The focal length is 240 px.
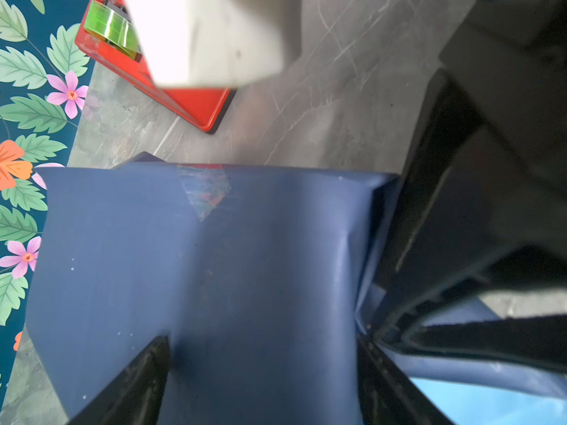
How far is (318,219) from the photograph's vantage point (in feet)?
0.221

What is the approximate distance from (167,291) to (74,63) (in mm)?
448

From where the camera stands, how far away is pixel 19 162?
31.3 cm

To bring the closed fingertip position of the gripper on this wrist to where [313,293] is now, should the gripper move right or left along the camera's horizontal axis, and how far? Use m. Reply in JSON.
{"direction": "right", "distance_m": 0.017}

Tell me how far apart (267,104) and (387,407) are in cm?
17.8

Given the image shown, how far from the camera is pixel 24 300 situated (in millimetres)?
347

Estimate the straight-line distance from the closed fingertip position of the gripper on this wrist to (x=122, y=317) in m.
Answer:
0.069

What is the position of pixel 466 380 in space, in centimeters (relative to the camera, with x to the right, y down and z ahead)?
(7.9, 6.8, 10.9)

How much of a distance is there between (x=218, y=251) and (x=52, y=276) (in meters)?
0.141

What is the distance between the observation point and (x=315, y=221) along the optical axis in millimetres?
68

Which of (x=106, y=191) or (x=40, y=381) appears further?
(x=40, y=381)

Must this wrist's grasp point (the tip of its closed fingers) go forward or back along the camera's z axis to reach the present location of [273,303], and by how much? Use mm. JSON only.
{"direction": "back", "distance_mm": 21}

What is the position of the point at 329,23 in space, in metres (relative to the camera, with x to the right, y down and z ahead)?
(0.031, -0.124, 0.171)

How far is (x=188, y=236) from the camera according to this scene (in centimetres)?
9.3

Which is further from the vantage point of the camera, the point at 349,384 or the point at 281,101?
the point at 281,101

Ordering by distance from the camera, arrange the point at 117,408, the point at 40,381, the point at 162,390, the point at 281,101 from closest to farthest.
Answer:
the point at 117,408
the point at 162,390
the point at 281,101
the point at 40,381

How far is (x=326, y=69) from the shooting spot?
0.167m

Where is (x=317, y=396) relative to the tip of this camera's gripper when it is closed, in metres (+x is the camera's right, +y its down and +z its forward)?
(0.018, -0.006, -0.030)

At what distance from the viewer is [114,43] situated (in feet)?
0.587

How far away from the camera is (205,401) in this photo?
79 mm

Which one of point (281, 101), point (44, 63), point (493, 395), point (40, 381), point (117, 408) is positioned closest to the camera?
point (117, 408)

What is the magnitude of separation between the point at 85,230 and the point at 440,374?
0.639 feet

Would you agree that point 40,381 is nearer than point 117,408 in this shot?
No

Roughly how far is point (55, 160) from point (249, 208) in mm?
445

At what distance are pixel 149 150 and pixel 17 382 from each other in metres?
0.379

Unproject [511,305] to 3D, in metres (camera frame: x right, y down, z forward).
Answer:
(0.097, 0.037, 0.110)

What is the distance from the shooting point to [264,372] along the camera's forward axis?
0.071m
